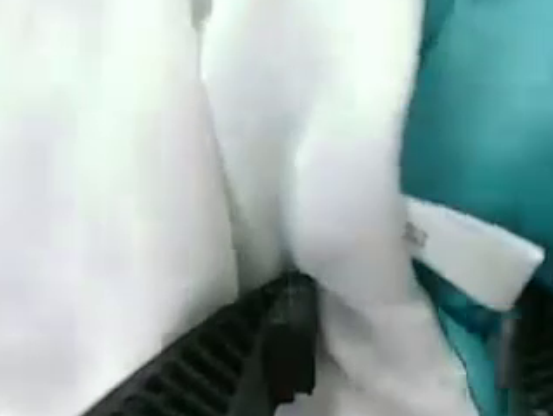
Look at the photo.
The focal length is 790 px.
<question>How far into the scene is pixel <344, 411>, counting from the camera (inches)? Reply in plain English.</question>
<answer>Looks like 5.4 inches.</answer>
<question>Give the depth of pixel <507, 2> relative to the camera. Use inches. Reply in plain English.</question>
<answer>I'd estimate 5.1 inches.</answer>
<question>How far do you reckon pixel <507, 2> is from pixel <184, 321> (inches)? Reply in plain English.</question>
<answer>About 3.0 inches.</answer>
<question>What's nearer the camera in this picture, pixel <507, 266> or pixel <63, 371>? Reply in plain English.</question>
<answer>Going with pixel <507, 266>.</answer>
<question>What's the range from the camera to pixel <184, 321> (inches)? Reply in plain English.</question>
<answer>5.4 inches, roughly.</answer>
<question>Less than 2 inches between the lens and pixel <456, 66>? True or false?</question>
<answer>false</answer>
